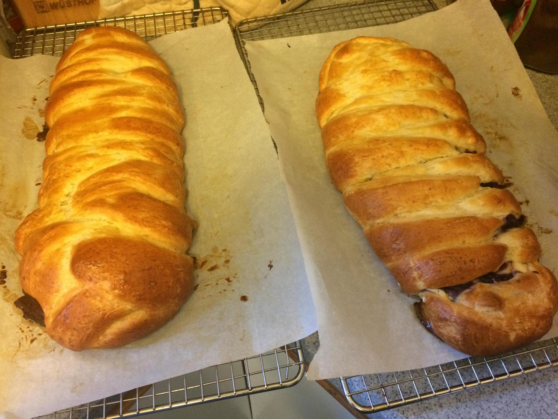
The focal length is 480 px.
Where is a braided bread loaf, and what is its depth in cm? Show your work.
Location: (109, 197)
Endpoints: (102, 346), (118, 29)
Size in the image = √((118 - 102)² + (346 - 29)²) = 317 px
Actual size ≈ 29.0 cm
Depth = focal length × actual size / size in the image = 480 × 29.0 / 317 = 43.9 cm
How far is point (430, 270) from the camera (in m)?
0.403
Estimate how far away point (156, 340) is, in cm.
41.6
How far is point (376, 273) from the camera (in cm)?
43.8
